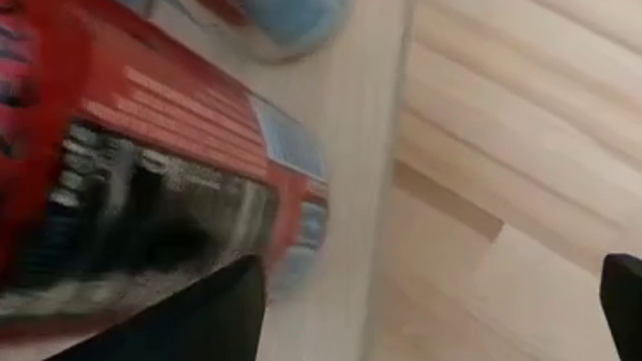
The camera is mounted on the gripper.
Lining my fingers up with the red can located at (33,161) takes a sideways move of 0.056 m to the left.
